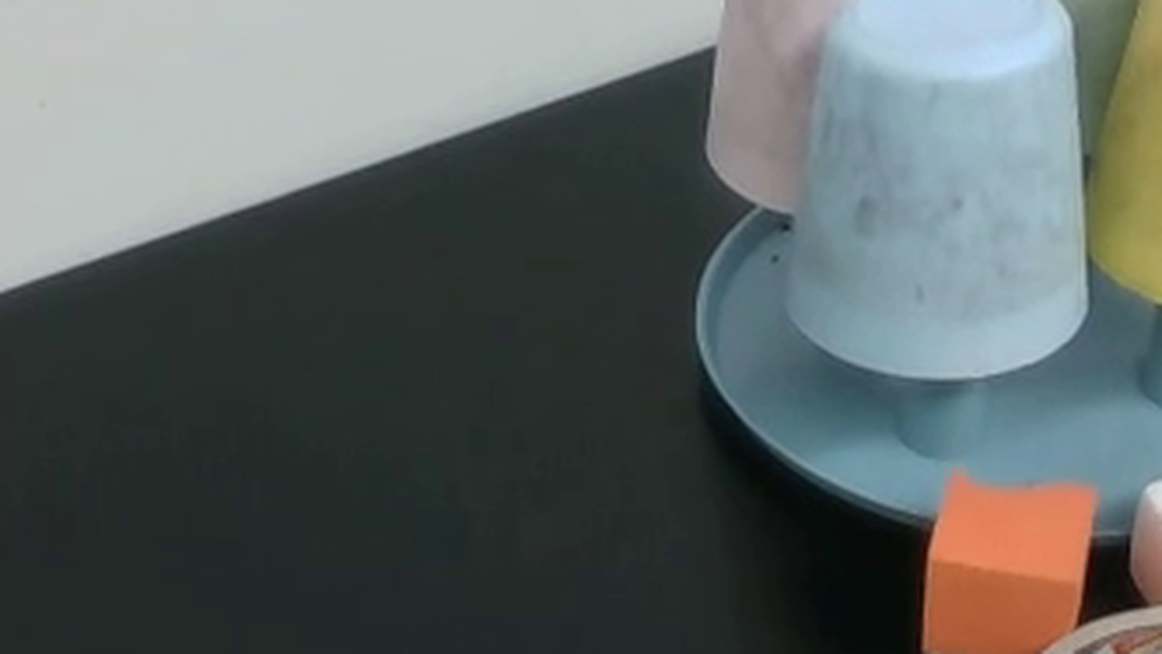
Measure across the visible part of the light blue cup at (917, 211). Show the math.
Real size: about 6.8 cm
Opposite edges: (803, 211), (1079, 211)
Size in pixels = 1079 - 803 = 276 px
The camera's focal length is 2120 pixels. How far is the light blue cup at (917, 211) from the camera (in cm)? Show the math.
Depth = focal length * real size / size in pixels = 2120 * 6.8 / 276 = 52.2 cm
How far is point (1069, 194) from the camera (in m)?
0.526
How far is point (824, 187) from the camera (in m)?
0.543
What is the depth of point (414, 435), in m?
0.627
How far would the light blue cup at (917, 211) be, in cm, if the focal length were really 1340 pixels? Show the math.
Depth = focal length * real size / size in pixels = 1340 * 6.8 / 276 = 33.0 cm
